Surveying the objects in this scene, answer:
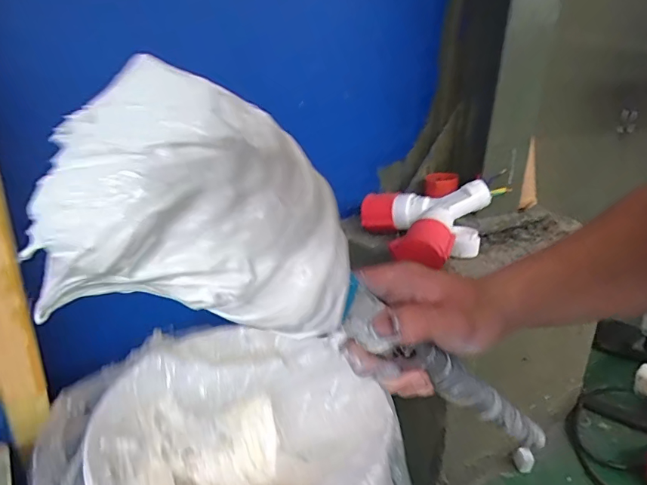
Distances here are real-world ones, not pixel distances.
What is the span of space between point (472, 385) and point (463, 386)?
12 millimetres

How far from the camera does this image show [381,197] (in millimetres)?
817

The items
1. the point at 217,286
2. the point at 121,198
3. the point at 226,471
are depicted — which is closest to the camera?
the point at 121,198

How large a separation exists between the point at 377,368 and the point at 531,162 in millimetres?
750

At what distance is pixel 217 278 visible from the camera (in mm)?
183

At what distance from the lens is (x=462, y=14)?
0.897 metres

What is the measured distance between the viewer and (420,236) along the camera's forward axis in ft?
2.224

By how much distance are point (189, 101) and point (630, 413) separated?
122.1cm

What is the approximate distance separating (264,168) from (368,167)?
2.483 ft

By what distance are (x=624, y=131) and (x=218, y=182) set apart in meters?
1.633

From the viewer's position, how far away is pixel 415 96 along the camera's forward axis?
94.1cm

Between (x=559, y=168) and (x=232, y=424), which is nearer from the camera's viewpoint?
(x=232, y=424)

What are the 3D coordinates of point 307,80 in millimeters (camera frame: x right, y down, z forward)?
(-22, -232, 645)

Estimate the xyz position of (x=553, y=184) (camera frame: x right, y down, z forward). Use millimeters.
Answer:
(725, -183, 1388)

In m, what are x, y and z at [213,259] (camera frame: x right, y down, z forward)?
(-0.045, 0.007, 0.181)

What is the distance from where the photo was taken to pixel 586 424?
3.225ft

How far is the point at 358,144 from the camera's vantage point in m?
0.865

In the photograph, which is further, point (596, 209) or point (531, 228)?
point (596, 209)

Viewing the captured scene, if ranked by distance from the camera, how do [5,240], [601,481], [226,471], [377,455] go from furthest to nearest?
[601,481]
[226,471]
[5,240]
[377,455]

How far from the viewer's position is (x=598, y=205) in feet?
4.829

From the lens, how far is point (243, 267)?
0.605 feet

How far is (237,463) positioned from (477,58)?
857 millimetres

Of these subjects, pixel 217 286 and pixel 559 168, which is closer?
pixel 217 286
